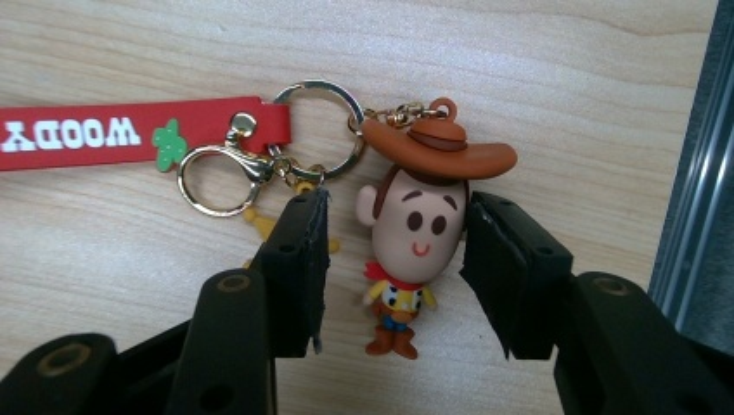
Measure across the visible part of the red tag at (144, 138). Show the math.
Physical size ≈ 1.6 cm
Edge pixels: (143, 105), (146, 160)
Apparent size = √((146 - 143)² + (160 - 105)²) = 55 px
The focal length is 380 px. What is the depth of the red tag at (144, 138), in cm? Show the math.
Distance = focal length · physical size / apparent size = 380 · 1.6 / 55 = 11.1 cm
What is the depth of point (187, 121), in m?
0.110
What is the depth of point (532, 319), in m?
0.073
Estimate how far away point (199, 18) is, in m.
0.112
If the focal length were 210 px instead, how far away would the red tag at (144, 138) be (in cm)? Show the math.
Distance = focal length · physical size / apparent size = 210 · 1.6 / 55 = 6.1 cm
